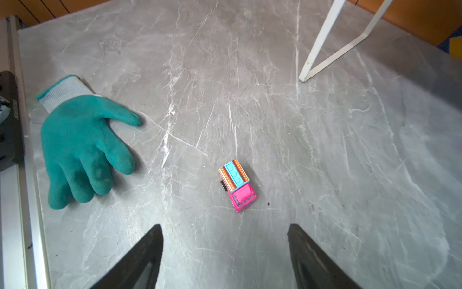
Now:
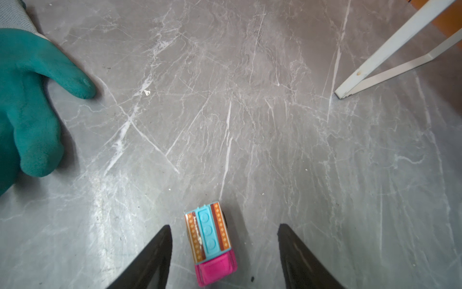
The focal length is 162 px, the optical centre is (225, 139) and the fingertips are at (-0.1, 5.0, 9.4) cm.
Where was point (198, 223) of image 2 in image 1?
[228, 171]
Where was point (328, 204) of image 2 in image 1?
[308, 150]
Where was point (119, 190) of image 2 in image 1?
[174, 174]
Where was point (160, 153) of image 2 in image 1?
[192, 147]
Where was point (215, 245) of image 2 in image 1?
[240, 179]
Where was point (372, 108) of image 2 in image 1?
[327, 82]
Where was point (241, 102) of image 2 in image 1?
[236, 102]
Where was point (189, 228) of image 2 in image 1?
[223, 175]
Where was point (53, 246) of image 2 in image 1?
[145, 213]
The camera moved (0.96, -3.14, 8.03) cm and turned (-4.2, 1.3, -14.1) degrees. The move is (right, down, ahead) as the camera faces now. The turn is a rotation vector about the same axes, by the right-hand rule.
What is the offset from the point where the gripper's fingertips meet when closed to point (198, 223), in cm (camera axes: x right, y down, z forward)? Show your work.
Same point in image 1: (228, 171)
Lens distortion: small
With the camera's turn undone = (228, 171) rotated by (4.2, -1.3, 14.1) degrees = (218, 158)
Parallax in y = 158 - 223 = -65 px
Pixels from centre = 158 - 139 = 19 px
Depth = (focal length * move down - pixels from centre * move ahead) / parallax = (162 * (-3.14) - 19 * 8.03) / (-65) = (-508.68 - 152.57) / (-65) = -661.25 / (-65) = 10.2 cm
Right of the camera ~ -1.7 cm
Down from the camera ~ 5.0 cm
From the fingertips = (right, down, depth) - fingertips = (-1.7, 5.0, 10.2) - (-0.1, 5.0, 9.4) = (-1.6, 0.0, 0.8) cm
Between the fingers? maybe
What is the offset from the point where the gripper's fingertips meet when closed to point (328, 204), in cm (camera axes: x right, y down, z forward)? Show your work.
Same point in image 1: (308, 150)
Lens distortion: small, but non-square pixels can throw off triangulation
Depth by eye ~ 15.4 cm
Right of the camera ~ 9.8 cm
Down from the camera ~ 5.8 cm
From the fingertips = (right, down, depth) - fingertips = (9.8, 5.8, 15.4) - (-0.1, 5.0, 9.4) = (9.9, 0.8, 6.0) cm
Between the fingers? no
